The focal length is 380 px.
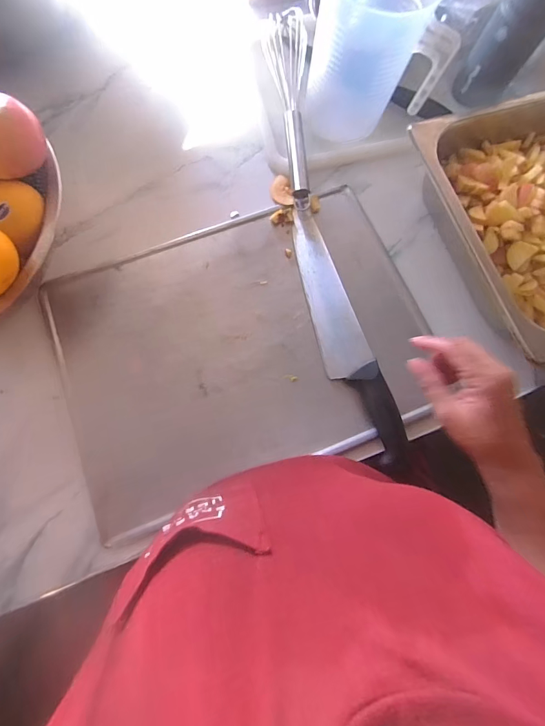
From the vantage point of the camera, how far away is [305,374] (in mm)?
492

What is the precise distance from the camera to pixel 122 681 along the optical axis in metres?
0.195

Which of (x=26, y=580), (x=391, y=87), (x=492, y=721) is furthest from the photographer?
(x=391, y=87)

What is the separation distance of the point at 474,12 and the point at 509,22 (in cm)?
10.2

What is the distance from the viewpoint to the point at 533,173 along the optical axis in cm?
47.4

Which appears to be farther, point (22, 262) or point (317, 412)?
point (317, 412)

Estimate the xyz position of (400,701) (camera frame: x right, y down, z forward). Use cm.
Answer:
(5.1, 13.4, 18.2)

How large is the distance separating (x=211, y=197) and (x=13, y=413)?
0.383 m

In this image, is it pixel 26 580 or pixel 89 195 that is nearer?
pixel 26 580

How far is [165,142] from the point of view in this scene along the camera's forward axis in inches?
20.71

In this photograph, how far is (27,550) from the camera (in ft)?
1.430

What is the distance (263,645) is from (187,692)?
3.7 centimetres

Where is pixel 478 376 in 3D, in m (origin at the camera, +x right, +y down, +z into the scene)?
(0.177, 0.008, 0.353)

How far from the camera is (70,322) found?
0.468 metres

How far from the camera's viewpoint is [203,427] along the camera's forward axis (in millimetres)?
473

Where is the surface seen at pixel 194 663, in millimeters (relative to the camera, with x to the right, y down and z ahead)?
(-37, 134, 193)

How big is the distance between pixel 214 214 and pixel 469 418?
40.2cm

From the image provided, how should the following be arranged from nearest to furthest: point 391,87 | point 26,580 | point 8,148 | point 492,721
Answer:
point 492,721
point 8,148
point 26,580
point 391,87

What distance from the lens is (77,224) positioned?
1.622 ft

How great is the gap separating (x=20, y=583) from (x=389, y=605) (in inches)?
16.00

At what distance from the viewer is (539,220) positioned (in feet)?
1.510

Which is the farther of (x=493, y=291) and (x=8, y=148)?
(x=493, y=291)

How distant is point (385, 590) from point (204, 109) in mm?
620
